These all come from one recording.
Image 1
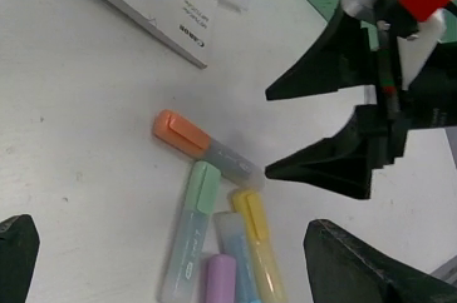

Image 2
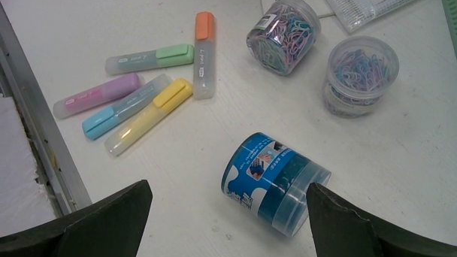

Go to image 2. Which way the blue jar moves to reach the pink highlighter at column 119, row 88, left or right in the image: left.
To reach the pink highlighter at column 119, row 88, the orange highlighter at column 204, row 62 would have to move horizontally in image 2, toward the left.
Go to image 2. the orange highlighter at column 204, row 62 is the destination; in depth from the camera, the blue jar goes farther
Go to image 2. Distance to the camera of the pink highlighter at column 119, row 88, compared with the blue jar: farther.
